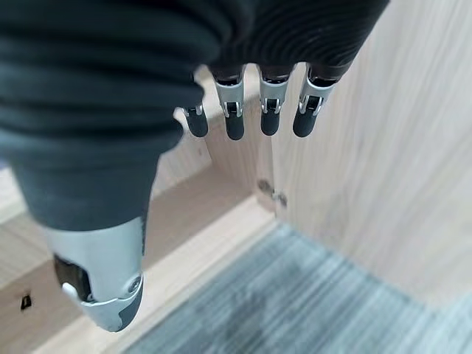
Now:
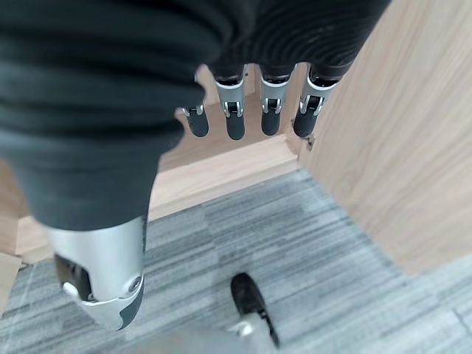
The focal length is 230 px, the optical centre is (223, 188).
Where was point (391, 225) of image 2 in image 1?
[395, 259]
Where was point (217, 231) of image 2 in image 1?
[214, 327]
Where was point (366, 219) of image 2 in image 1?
[366, 259]
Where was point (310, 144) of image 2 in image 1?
[284, 200]
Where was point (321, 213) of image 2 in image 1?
[319, 265]
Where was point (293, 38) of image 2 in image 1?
on the gripper
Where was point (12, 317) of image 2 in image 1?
out of view
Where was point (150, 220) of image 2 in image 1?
[132, 342]
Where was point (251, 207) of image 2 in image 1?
[245, 283]
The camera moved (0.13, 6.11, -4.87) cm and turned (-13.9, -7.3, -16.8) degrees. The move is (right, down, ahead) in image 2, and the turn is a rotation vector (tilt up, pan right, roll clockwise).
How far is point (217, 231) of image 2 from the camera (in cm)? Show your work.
Match in image 1: (214, 327)
Lens distortion: small
With the camera's turn undone = (214, 327) rotated by (13.9, 7.3, 16.8) degrees = (215, 256)
Shift in y = 256 − 231 = 25 px
Pixels from centre = 256 − 188 = 68 px
Depth = (focal length × move down − pixels from centre × move ahead) / shift = (230 × 6.11 − 68 × (-4.87)) / 25 = (1405.3 − (-331.16)) / 25 = 1736.46 / 25 = 69.5 cm
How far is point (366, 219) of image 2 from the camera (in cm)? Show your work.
Match in image 1: (366, 259)
Lens distortion: small
With the camera's turn undone = (366, 259) rotated by (13.9, 7.3, 16.8) degrees = (378, 248)
Shift in y = 248 − 219 = 29 px
Pixels from centre = 248 − 188 = 60 px
Depth = (focal length × move down − pixels from centre × move ahead) / shift = (230 × 6.11 − 60 × (-4.87)) / 29 = (1405.3 − (-292.2)) / 29 = 1697.5 / 29 = 58.5 cm
